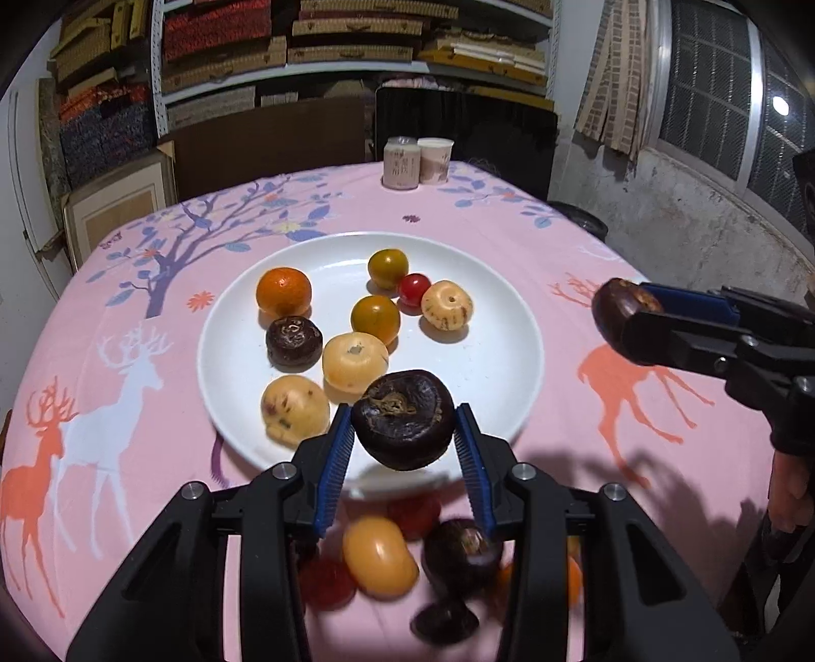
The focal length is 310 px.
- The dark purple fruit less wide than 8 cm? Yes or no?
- yes
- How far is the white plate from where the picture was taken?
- 24.0 cm
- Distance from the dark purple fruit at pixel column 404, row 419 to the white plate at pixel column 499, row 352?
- 15.2 cm
